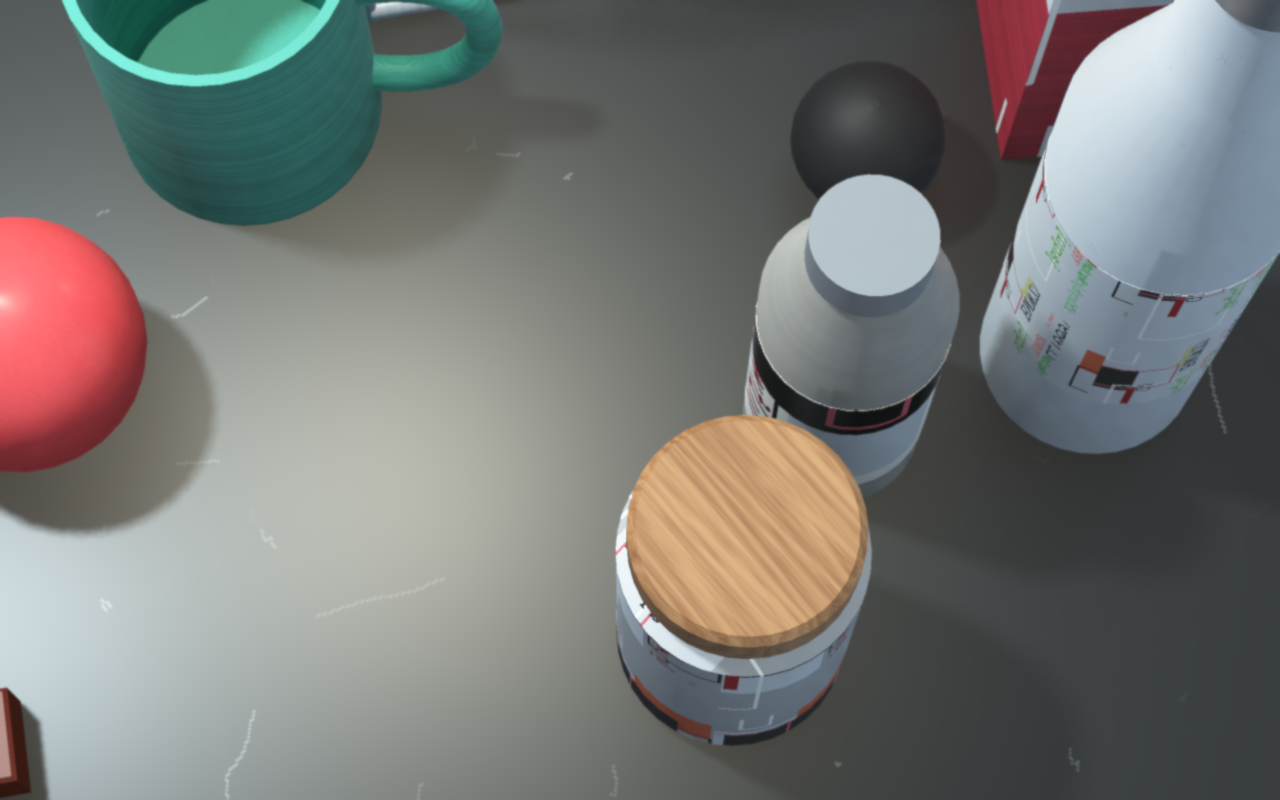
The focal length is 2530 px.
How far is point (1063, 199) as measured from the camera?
57.8 centimetres

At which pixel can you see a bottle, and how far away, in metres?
(856,325), 0.586 metres

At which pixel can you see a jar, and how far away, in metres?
(739, 578), 0.571 metres

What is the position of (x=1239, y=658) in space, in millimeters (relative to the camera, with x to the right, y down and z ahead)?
(159, 69, 671)

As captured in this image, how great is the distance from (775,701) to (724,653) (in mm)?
44

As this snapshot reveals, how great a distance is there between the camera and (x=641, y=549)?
0.573 meters

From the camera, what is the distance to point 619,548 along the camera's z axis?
593 mm

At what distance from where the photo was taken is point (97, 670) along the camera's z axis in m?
0.668

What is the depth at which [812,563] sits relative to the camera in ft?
1.878

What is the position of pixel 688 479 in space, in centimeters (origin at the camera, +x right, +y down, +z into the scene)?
(1.1, 1.8, 57.9)

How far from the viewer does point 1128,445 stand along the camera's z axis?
68.8cm

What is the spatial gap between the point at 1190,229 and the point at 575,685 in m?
0.211

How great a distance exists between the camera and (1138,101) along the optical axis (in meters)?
0.541

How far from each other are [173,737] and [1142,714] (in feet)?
0.834

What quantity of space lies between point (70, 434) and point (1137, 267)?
271 mm

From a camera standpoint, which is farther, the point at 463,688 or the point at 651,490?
the point at 463,688

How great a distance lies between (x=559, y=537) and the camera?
68.1 centimetres

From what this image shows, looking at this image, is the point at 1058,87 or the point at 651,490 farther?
the point at 1058,87

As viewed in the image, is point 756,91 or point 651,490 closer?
point 651,490
